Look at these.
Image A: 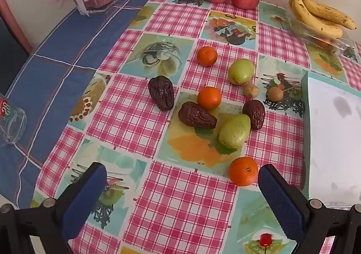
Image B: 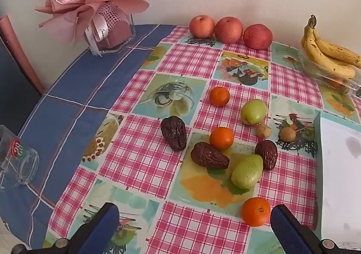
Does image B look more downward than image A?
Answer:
no
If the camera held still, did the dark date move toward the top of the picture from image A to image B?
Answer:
no
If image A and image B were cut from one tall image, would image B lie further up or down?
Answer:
up
